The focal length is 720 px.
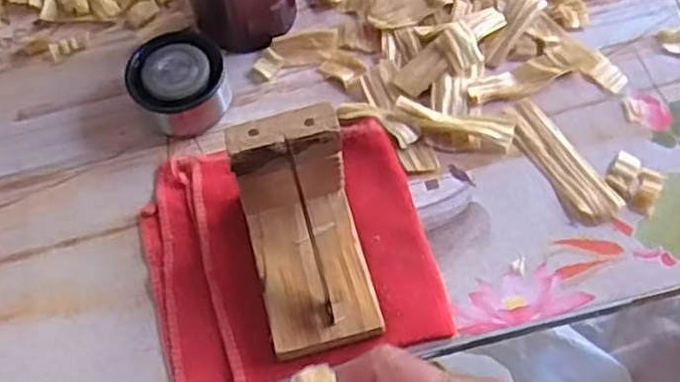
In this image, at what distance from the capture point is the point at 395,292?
1.332 ft

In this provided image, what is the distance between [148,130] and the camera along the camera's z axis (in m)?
0.485

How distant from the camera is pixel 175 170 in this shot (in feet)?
1.512

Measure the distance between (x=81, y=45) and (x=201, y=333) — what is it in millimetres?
257

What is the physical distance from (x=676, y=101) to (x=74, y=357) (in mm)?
412

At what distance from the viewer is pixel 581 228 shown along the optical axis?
43.0 cm

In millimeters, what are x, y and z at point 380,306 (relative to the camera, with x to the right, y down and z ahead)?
(23, 65, 401)

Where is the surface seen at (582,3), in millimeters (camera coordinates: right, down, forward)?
(174, -135, 521)

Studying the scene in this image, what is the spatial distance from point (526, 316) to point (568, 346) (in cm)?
11.3

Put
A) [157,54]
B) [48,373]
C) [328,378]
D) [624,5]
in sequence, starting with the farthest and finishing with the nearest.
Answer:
[624,5]
[157,54]
[48,373]
[328,378]

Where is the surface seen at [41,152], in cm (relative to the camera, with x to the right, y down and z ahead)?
(-20.5, -2.7, 48.6)

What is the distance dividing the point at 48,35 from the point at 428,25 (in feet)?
0.932

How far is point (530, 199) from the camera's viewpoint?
1.453 feet

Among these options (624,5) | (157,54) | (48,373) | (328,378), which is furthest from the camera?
(624,5)

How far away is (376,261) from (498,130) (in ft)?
0.397

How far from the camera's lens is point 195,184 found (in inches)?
17.81

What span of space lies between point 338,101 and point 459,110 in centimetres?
8.1

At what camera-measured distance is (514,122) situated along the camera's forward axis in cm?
46.5

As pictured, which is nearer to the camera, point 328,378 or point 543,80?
point 328,378

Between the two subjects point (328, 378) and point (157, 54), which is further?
point (157, 54)

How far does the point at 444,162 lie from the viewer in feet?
1.505

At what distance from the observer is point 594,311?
1.333 feet

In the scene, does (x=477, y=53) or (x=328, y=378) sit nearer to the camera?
(x=328, y=378)
